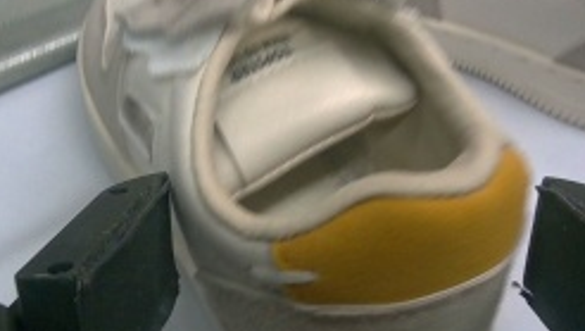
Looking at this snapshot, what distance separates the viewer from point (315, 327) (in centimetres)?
8.6

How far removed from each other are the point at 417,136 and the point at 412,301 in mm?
45

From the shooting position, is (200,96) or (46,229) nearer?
(200,96)

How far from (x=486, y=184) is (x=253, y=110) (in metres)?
0.05

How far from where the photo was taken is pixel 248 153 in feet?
0.35

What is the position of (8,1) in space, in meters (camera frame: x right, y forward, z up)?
(-0.109, 0.204, 0.063)

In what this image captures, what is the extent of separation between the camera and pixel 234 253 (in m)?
0.08

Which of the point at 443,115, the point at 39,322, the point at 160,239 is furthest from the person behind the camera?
the point at 443,115

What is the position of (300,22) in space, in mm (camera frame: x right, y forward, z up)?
(2, 118, 32)

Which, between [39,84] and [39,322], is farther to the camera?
[39,84]

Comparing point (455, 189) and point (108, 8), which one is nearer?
point (455, 189)

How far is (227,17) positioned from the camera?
0.319 ft

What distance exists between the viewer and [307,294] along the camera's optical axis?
81mm

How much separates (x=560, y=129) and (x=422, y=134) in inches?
4.11

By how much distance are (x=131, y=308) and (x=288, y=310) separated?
0.03 meters

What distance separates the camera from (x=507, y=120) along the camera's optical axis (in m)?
0.19

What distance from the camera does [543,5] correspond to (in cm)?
17.6

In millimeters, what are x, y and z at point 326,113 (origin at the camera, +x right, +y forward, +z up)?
(7, 112, 11)

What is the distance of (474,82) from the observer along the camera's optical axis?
0.668ft

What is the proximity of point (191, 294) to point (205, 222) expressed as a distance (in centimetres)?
4.9

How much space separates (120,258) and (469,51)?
16.5 cm

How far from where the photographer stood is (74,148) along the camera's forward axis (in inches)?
6.42

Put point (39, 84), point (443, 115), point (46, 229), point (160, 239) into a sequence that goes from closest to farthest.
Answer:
point (160, 239)
point (443, 115)
point (46, 229)
point (39, 84)
